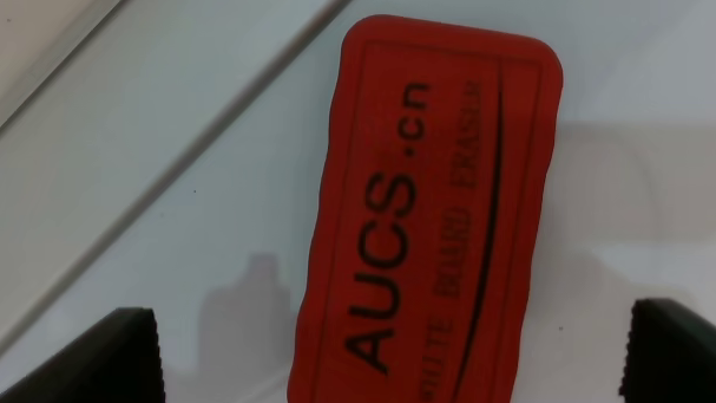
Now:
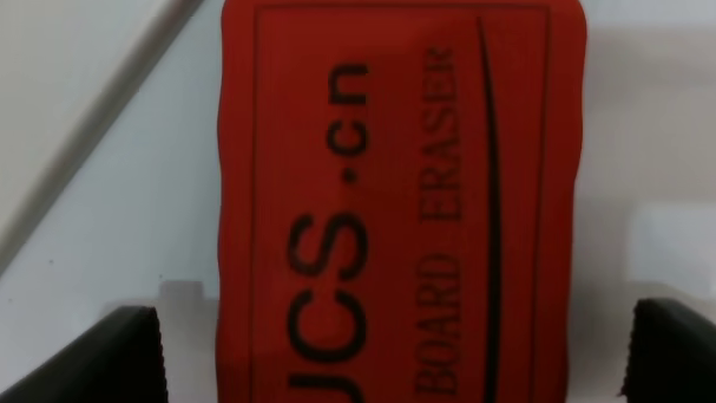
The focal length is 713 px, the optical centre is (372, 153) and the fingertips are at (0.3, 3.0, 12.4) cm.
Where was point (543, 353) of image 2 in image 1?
[514, 278]
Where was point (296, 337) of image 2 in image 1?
[363, 250]
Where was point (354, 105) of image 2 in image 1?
[417, 109]
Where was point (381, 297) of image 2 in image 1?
[419, 230]
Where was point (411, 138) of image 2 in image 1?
[450, 134]
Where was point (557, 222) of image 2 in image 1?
[532, 197]
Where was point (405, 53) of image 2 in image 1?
[453, 82]
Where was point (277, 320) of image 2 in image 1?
[352, 238]
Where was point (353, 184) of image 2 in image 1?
[411, 157]
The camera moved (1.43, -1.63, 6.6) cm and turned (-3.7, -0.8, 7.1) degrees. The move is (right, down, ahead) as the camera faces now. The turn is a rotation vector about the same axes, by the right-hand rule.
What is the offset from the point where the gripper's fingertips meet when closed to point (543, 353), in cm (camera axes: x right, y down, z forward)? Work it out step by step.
Match in image 1: (514, 278)
Lens distortion: small
With the camera's turn undone = (514, 278) rotated by (3.7, 0.8, -7.1) degrees = (535, 212)
Parallax in y = 212 - 353 = -141 px
Pixels from centre = 212 - 153 = 59 px
Depth = (focal length · move down - pixels from centre · move ahead) / parallax = (713 · (-1.63) - 59 · 6.6) / (-141) = (-1162.19 - 389.4) / (-141) = -1551.59 / (-141) = 11.0 cm
Right of the camera = (x - centre x) · depth / focal length = (543 - 372) · 11.0 / 713 = 2.6 cm
Down from the camera = (y - centre y) · depth / focal length = (353 - 153) · 11.0 / 713 = 3.1 cm
Offset = (right, down, depth) - fingertips = (2.6, 3.1, 11.0) - (0.3, 3.0, 12.4) = (2.3, 0.1, -1.4) cm
Between the fingers? maybe
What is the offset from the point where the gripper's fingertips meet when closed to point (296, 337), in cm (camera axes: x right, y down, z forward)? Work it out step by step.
Match in image 1: (363, 250)
Lens distortion: small
With the camera's turn undone = (363, 250) rotated by (3.7, 0.8, -7.1) degrees = (382, 203)
Parallax in y = 203 - 337 = -134 px
Pixels from centre = 203 - 153 = 50 px
Depth = (focal length · move down - pixels from centre · move ahead) / parallax = (713 · (-1.63) - 50 · 6.6) / (-134) = (-1162.19 - 330) / (-134) = -1492.19 / (-134) = 11.1 cm
Right of the camera = (x - centre x) · depth / focal length = (296 - 372) · 11.1 / 713 = -1.2 cm
Down from the camera = (y - centre y) · depth / focal length = (337 - 153) · 11.1 / 713 = 2.9 cm
Offset = (right, down, depth) - fingertips = (-1.2, 2.9, 11.1) - (0.3, 3.0, 12.4) = (-1.5, -0.1, -1.3) cm
Between the fingers? yes
